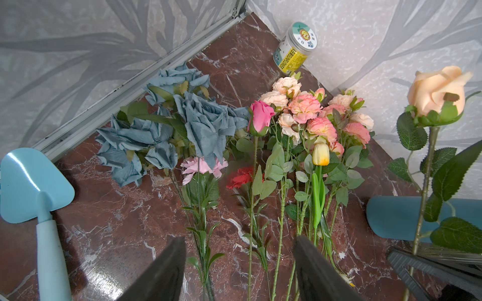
[request] Across and up/down, how far is the single peach rose at pixel (437, 91) from where the TCP is pointing?
[reply] Just 20.5 cm to the right and 6.0 cm up.
[request] Shift needed to aim at the jar at pixel (294, 49), excluding any forward motion?
[reply] Shift it 13.6 cm to the right and 10.7 cm up.
